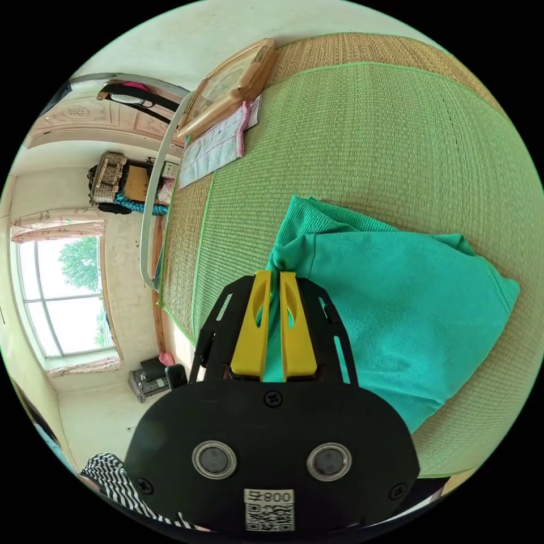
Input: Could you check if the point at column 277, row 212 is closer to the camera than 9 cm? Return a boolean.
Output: false
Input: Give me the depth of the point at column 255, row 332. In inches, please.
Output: 3 in
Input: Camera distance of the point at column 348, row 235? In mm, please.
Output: 134 mm
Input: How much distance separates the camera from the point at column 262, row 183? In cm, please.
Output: 22 cm
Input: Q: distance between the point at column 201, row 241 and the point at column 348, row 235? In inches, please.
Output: 12 in
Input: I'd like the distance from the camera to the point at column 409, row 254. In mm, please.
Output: 106 mm
